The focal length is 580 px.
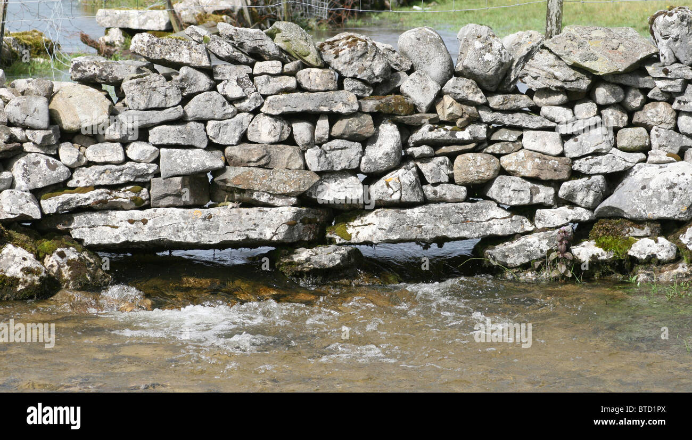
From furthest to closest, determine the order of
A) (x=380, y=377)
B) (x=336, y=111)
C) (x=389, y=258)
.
(x=389, y=258)
(x=336, y=111)
(x=380, y=377)

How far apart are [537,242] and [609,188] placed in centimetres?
114

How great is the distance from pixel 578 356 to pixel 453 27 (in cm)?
1048

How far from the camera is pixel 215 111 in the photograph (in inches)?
243

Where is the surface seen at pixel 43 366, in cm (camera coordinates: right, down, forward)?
(-227, 110, 433)

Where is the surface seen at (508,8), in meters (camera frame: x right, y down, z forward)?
(4.12, -5.37, 14.70)

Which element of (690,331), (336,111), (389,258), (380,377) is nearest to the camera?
(380,377)

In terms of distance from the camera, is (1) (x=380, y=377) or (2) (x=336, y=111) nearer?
(1) (x=380, y=377)

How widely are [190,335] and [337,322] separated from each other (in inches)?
53.9

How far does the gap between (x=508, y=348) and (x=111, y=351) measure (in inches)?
129

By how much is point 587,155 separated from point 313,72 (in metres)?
3.26

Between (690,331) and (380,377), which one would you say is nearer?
(380,377)

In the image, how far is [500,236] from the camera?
686 cm

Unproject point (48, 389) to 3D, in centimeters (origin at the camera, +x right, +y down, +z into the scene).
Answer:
(-201, 115, 391)

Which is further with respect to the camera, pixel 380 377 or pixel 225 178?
pixel 225 178

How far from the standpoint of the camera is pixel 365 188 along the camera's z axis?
21.6 ft

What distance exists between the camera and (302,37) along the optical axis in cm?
620

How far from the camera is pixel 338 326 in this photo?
5422mm

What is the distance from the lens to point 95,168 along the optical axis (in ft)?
20.1

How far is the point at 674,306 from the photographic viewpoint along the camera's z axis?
5824 mm

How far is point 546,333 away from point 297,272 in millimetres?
2803

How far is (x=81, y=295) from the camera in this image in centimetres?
596

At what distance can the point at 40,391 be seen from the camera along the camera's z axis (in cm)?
388
